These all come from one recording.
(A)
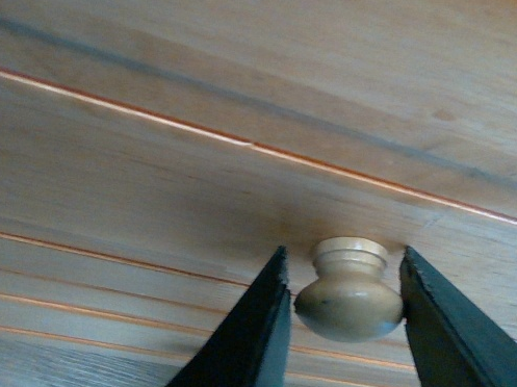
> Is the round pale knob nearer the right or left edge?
Right
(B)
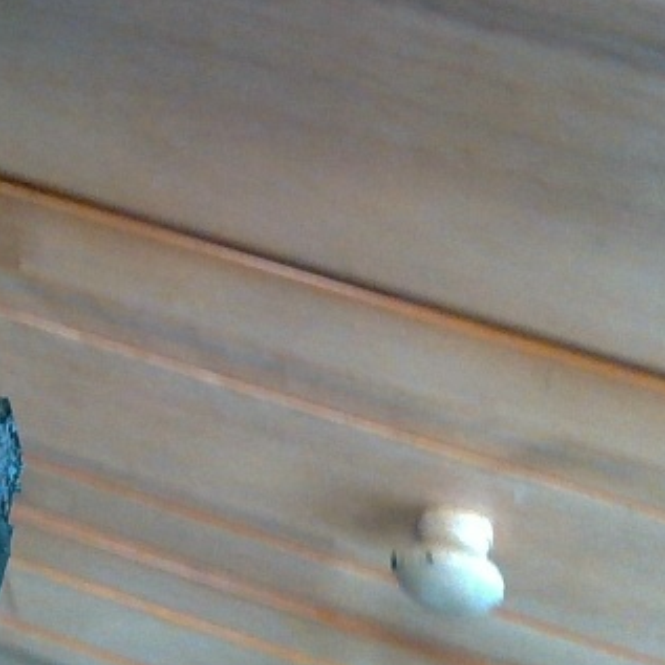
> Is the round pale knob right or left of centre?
Right
